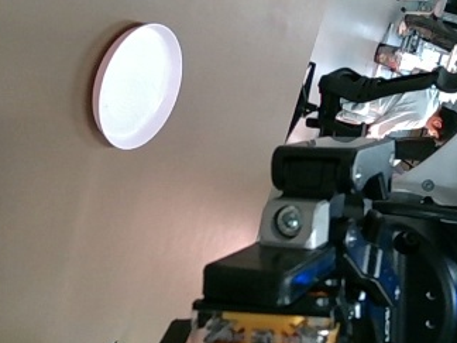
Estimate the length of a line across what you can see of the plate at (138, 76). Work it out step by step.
Real span: about 18.6 cm
Edges: (121, 148), (152, 24)
Span in the image = sqrt((152 - 121)^2 + (148 - 24)^2) = 128 px
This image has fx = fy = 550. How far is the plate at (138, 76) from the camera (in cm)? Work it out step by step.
Depth = focal length * real span / span in the image = 550 * 18.6 / 128 = 79.9 cm
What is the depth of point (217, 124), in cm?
109.4
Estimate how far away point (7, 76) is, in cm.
58.6
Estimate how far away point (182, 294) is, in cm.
119.1
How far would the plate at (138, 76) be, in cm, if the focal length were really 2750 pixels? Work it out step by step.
Depth = focal length * real span / span in the image = 2750 * 18.6 / 128 = 399.6 cm
